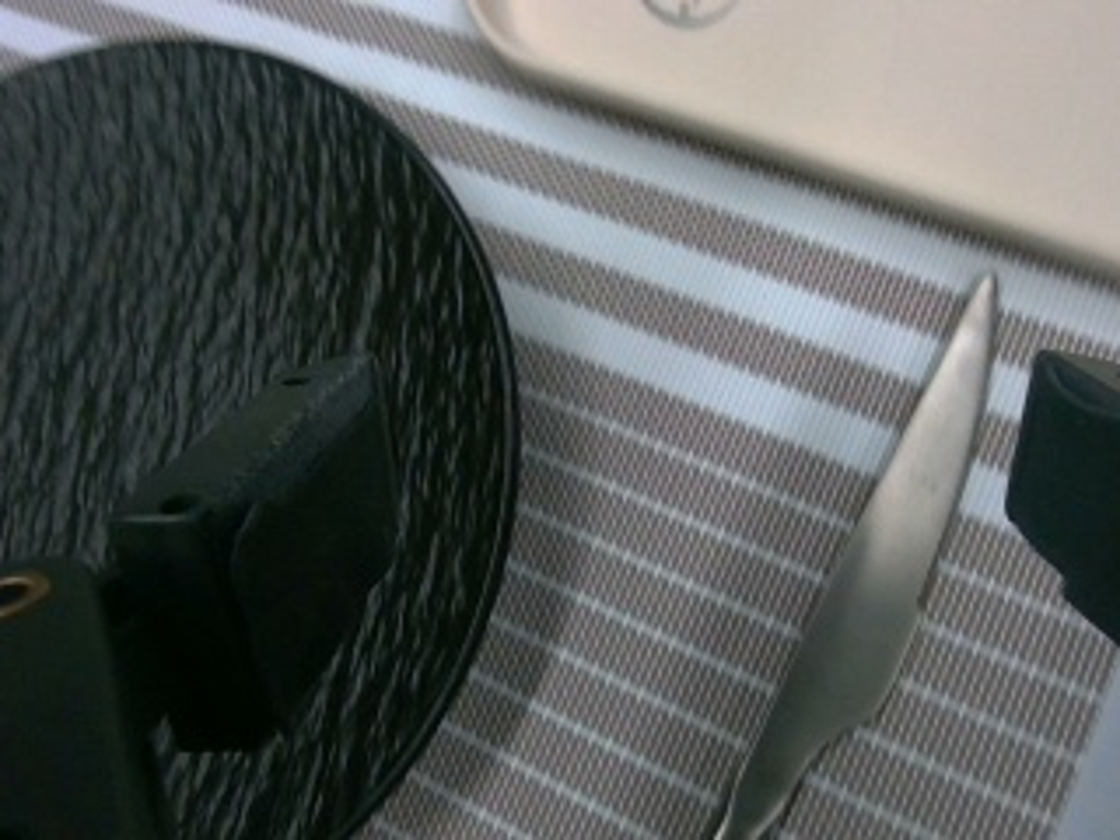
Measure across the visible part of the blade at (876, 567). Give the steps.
Physical span ≈ 1.7 cm
Endpoints: (845, 553), (921, 588)
Span in pixels = √((921 - 845)² + (588 - 553)²) = 84 px
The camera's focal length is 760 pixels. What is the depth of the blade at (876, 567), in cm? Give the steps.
Distance = focal length · physical span / span in pixels = 760 · 1.7 / 84 = 15.4 cm
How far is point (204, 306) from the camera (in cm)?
18.4
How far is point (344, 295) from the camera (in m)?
0.18
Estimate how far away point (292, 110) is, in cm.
18.1
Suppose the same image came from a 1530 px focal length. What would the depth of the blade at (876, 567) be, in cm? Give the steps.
Distance = focal length · physical span / span in pixels = 1530 · 1.7 / 84 = 31.0 cm
